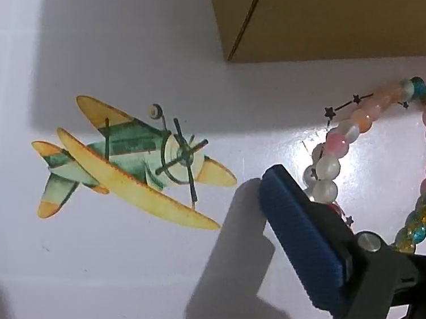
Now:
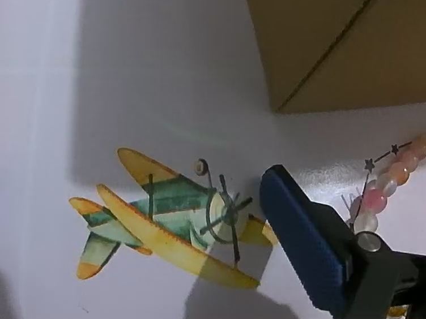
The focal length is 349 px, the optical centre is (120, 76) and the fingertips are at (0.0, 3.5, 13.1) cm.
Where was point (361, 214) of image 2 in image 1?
[323, 158]
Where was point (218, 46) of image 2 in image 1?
[172, 7]
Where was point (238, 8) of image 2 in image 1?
out of view
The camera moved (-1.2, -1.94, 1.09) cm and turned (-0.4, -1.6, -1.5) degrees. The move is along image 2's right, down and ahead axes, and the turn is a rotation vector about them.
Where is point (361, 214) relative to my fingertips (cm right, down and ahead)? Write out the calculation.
Match in image 1: (323, 158)
Lens distortion: too large to triangulate
Depth ~ 10.2 cm
Right of the camera ~ 9.2 cm
Down from the camera ~ 5.3 cm
From the fingertips = (right, down, depth) - fingertips = (9.2, 5.3, 10.2) - (0.0, 3.5, 13.1) = (9.2, 1.8, -2.9) cm
Between the fingers? no
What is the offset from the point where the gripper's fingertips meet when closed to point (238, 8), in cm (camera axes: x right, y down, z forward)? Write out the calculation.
Match in image 1: out of view, so can't triangulate
Depth ~ 14.8 cm
Right of the camera ~ 5.3 cm
Down from the camera ~ -3.1 cm
From the fingertips = (right, down, depth) - fingertips = (5.3, -3.1, 14.8) - (0.0, 3.5, 13.1) = (5.3, -6.6, 1.7) cm
Between the fingers? no
